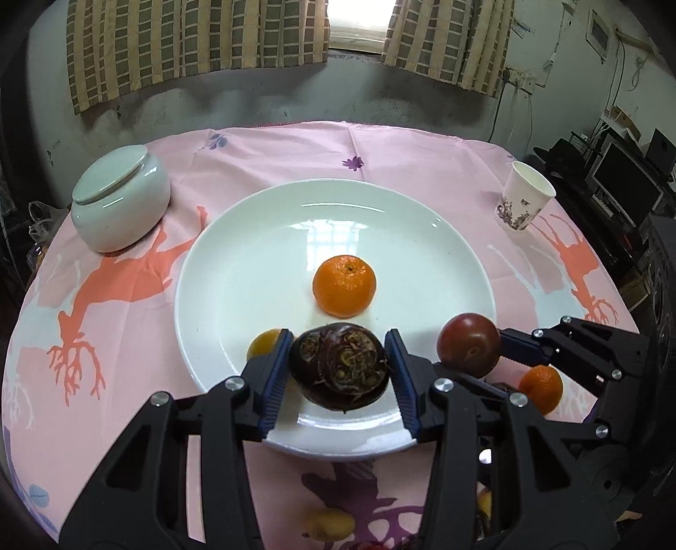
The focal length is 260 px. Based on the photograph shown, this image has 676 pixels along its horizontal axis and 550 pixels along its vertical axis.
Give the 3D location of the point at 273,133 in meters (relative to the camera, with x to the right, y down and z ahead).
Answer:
(-0.108, -0.225, 0.382)

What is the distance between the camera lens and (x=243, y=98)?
68.9 centimetres

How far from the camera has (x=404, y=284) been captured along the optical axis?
0.738 ft

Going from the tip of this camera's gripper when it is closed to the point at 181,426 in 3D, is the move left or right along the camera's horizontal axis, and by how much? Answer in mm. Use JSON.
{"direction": "left", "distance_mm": 50}

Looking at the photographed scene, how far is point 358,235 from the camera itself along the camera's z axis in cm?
25.4

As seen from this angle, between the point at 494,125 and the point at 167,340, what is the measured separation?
1245 mm

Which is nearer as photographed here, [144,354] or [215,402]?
[215,402]

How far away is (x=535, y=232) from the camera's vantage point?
305mm

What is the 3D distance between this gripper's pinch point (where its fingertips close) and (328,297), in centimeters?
5.1

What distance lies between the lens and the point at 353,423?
144 mm

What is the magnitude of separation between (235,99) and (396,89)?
21.90 inches

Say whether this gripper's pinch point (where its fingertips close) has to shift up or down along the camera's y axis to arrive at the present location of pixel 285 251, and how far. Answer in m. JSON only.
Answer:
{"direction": "up", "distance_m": 0.050}

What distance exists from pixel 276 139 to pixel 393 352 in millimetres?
376

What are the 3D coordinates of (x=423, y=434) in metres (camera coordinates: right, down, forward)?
(0.026, 0.050, 0.063)

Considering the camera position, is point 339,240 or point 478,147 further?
point 478,147

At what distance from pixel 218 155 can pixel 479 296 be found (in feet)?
1.220

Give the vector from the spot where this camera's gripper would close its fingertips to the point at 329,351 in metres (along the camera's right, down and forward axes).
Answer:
(-0.003, -0.002, -0.031)

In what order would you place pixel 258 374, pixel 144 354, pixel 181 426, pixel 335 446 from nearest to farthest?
1. pixel 181 426
2. pixel 258 374
3. pixel 335 446
4. pixel 144 354

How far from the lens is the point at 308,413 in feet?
0.485

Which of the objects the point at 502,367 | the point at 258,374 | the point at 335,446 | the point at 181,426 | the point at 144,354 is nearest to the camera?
the point at 181,426

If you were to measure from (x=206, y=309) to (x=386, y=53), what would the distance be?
2.576 ft

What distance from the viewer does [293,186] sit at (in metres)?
0.259

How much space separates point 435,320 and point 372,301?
0.056 meters

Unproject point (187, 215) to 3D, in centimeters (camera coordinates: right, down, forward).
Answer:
(-17.0, -6.0, 25.5)

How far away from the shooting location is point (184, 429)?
2.41 inches

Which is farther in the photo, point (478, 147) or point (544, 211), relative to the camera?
point (478, 147)

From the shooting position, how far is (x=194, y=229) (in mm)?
244
